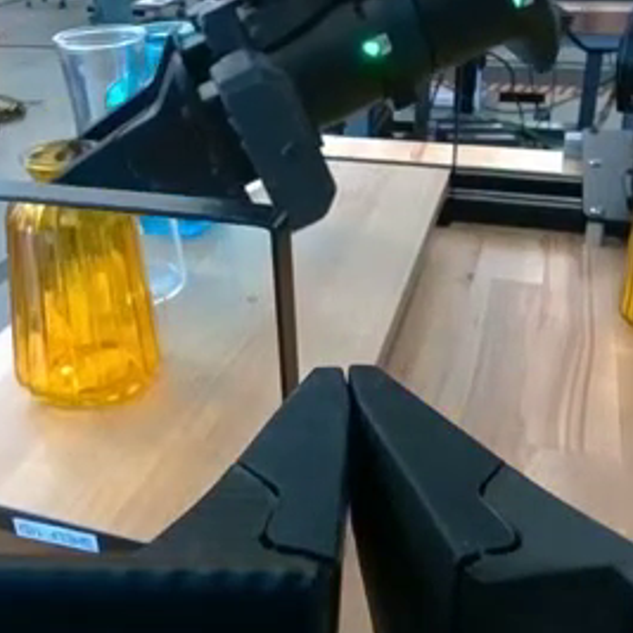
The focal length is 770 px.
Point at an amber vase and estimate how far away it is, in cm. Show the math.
Position in the image: (84, 299)
Edge pixels: (13, 308), (150, 299)
Size in pixels = sqrt((150 - 13)**2 + (308 - 299)**2) = 137 px
Physical size ~ 6.1 cm
Distance from the camera = focal length * physical size / size in pixels = 770 * 6.1 / 137 = 34.3 cm
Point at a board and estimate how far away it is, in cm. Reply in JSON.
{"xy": [207, 427], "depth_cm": 33.7}
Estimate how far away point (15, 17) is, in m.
5.621
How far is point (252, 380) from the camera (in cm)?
36.8
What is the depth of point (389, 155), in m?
0.732
